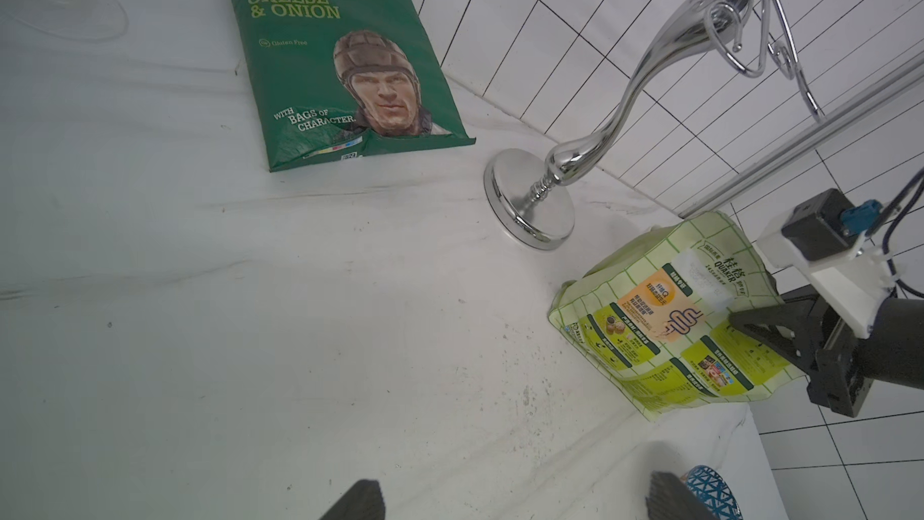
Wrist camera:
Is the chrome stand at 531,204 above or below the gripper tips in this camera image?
above
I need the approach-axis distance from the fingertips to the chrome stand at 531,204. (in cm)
39.7 centimetres
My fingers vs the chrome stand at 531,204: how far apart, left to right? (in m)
0.045 metres to the right
